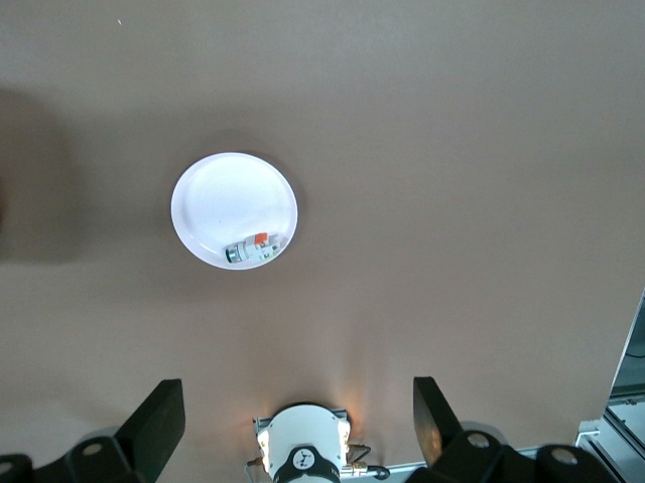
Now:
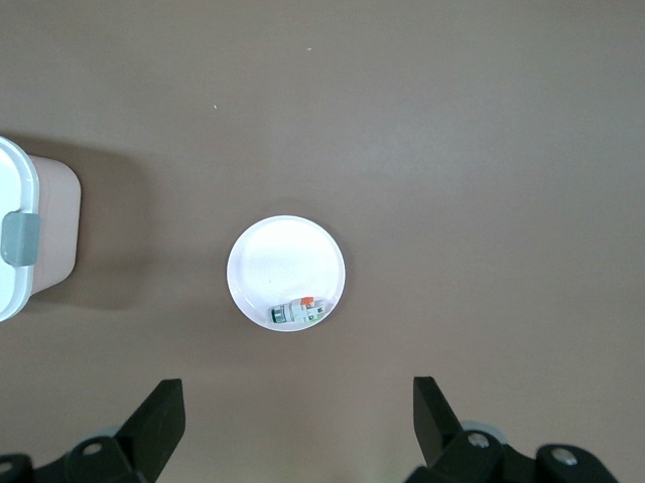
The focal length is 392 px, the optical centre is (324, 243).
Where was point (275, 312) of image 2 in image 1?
[229, 252]
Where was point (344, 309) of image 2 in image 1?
[299, 242]
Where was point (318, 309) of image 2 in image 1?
[273, 246]
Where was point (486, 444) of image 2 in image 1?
on the gripper
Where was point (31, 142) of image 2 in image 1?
out of view
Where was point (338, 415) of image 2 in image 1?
[302, 335]
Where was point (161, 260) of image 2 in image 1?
[97, 209]
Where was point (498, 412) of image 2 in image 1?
[449, 317]
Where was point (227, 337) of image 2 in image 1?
[184, 278]
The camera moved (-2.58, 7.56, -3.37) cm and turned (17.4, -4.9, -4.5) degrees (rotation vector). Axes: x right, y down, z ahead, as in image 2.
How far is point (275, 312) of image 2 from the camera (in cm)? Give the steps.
Match in image 1: (229, 252)
Lens distortion: small
With the camera's turn undone = (229, 252) rotated by (-17.4, 4.9, 4.5) degrees = (255, 368)
Parallax in y = 368 − 312 = 56 px
Pixels from centre = 368 − 243 = 125 px
Depth = (focal length × move down − pixels from centre × move ahead) ÷ parallax = (392 × 7.56 − 125 × (-3.37)) ÷ 56 = (2963.52 − (-421.25)) ÷ 56 = 3384.77 ÷ 56 = 60.4 cm
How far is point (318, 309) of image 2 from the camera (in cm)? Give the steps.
Match in image 1: (273, 246)
Lens distortion: small
With the camera's turn undone = (273, 246) rotated by (-17.4, 4.9, 4.5) degrees = (300, 366)
Parallax in y = 366 − 309 = 57 px
Pixels from centre = 366 − 243 = 123 px
Depth = (focal length × move down − pixels from centre × move ahead) ÷ parallax = (392 × 7.56 − 123 × (-3.37)) ÷ 57 = (2963.52 − (-414.51)) ÷ 57 = 3378.03 ÷ 57 = 59.3 cm
